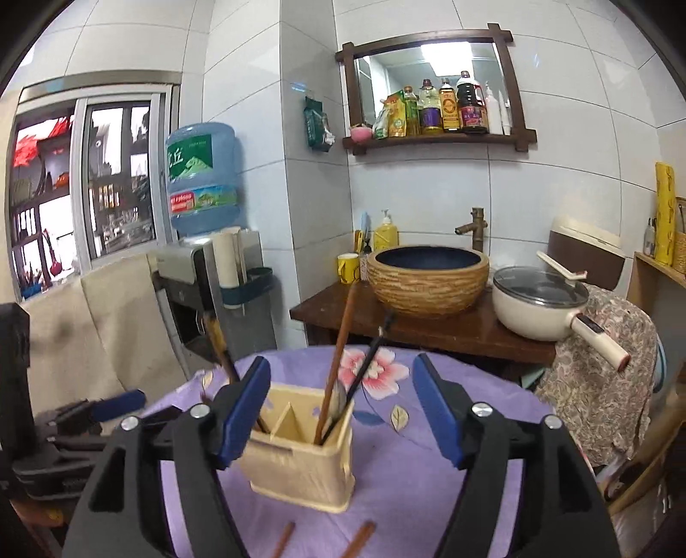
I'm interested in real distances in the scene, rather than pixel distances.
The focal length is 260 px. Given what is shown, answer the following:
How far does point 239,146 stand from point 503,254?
42.06 inches

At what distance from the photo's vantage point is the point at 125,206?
757mm

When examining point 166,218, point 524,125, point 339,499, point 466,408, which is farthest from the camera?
point 166,218

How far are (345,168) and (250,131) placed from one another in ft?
1.433

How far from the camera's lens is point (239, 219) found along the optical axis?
0.899 meters

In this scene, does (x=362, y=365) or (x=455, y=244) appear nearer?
(x=362, y=365)

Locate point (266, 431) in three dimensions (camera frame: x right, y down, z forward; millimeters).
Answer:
(-94, 172, 280)

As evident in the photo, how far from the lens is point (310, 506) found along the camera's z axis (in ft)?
0.790

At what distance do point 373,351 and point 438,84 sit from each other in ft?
3.501

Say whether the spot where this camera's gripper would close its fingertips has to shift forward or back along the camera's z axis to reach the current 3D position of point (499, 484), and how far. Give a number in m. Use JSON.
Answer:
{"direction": "back", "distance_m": 0.085}

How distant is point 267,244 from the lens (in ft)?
2.941

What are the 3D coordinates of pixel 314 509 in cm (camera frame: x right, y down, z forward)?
(-3.5, 26.8, 23.8)

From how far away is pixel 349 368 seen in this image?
512mm

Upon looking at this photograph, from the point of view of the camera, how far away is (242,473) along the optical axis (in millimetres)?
285

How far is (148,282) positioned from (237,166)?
56.7 centimetres

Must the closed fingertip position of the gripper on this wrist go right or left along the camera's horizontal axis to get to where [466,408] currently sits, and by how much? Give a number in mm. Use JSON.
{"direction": "right", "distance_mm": 43}

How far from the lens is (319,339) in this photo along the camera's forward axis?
85.4 cm

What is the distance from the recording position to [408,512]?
0.220 metres

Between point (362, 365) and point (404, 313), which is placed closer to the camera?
point (362, 365)

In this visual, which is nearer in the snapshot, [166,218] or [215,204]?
[215,204]

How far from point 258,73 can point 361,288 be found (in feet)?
2.978

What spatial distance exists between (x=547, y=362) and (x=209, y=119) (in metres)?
1.467

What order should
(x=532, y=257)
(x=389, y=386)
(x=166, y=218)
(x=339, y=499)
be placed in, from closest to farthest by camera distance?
1. (x=339, y=499)
2. (x=389, y=386)
3. (x=532, y=257)
4. (x=166, y=218)

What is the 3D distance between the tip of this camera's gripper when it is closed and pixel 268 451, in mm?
147

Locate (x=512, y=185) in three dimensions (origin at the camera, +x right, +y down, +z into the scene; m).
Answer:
(0.620, -0.385, 0.758)

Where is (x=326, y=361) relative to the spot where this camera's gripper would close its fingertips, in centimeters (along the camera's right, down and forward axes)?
(-3.5, 11.2, 41.2)

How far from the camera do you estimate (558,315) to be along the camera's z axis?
429mm
